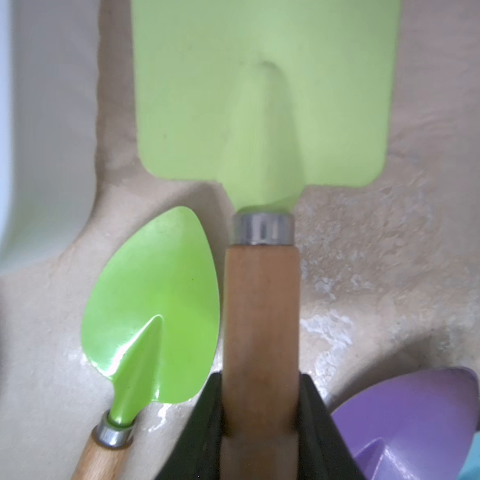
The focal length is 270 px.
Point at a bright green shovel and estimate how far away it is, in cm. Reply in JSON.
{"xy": [150, 319], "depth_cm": 15.0}
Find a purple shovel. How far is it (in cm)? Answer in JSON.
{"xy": [406, 424], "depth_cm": 14.5}
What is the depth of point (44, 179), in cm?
9.7
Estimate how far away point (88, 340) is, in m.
0.15
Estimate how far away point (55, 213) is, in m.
0.11
